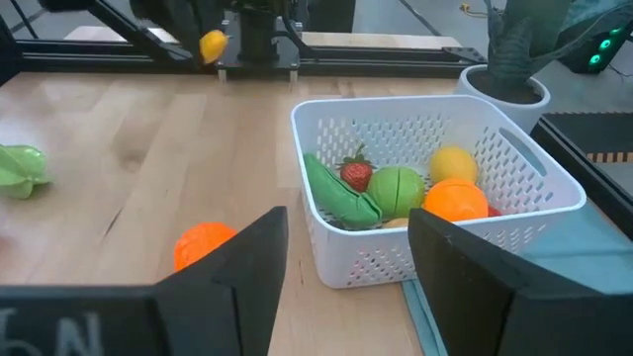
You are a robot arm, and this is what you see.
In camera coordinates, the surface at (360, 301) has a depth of twenty-five centimetres.
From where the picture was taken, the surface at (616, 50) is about two hundred fifty-three centimetres away.
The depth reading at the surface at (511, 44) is thirty-one centimetres.
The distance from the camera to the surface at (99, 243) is twenty-seven centimetres.
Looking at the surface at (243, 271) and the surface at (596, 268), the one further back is the surface at (596, 268).
